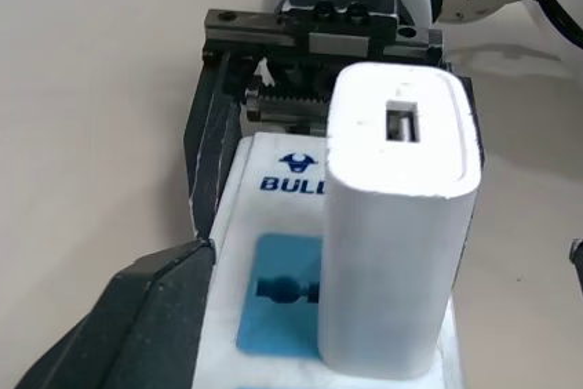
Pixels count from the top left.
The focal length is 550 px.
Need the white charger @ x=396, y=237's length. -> 6.5 cm
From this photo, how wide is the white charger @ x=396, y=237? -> 2.4 cm
